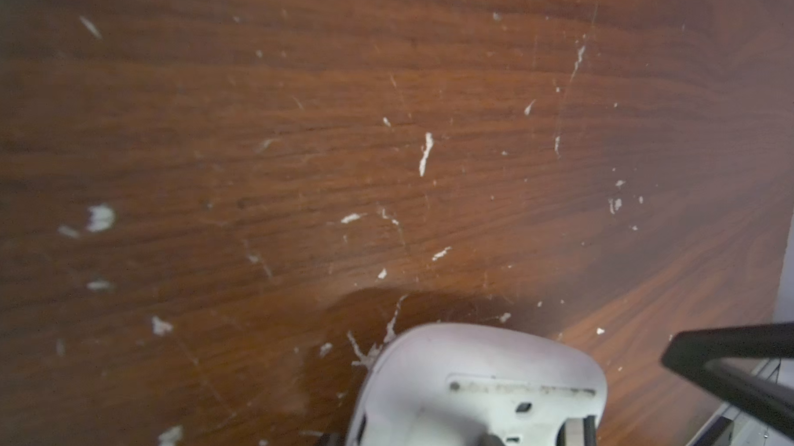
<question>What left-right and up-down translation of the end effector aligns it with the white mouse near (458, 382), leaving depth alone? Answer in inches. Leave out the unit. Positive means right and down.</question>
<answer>0.6, -0.7</answer>
